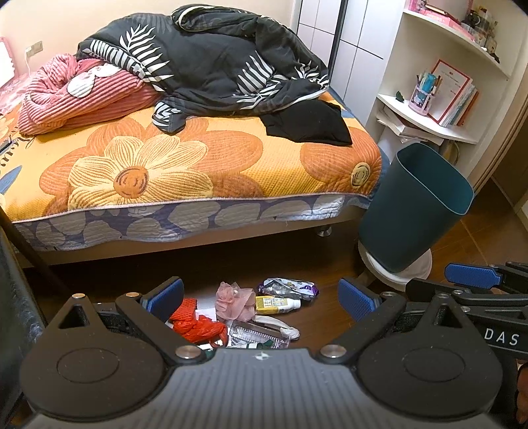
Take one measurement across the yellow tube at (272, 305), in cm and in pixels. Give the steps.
Real size: about 13.4 cm
Edge pixels: (255, 305), (301, 305)
Size in pixels = 301 - 255 = 46 px
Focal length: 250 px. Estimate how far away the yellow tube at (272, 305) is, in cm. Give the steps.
Distance = focal length * real size / size in pixels = 250 * 13.4 / 46 = 72.8 cm
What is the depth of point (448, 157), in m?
0.997
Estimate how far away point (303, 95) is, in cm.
62.4
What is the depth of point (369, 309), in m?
0.099
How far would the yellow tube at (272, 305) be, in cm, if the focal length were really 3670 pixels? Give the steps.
Distance = focal length * real size / size in pixels = 3670 * 13.4 / 46 = 1069.1 cm
